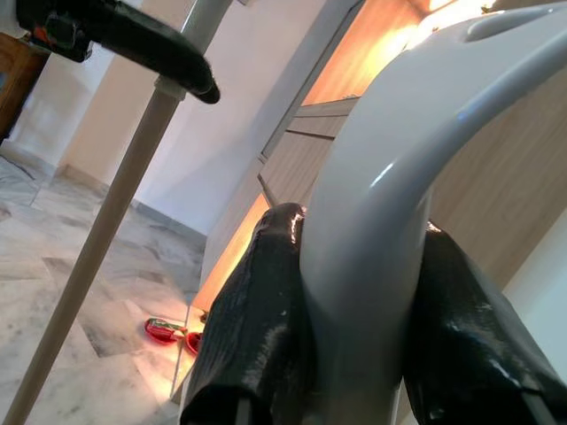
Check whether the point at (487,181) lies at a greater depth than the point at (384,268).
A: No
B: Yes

B

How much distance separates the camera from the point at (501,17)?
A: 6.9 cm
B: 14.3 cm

A

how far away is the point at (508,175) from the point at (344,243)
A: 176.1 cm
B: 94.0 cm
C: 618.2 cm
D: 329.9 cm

B

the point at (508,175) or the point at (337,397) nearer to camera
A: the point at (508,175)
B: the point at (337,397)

B

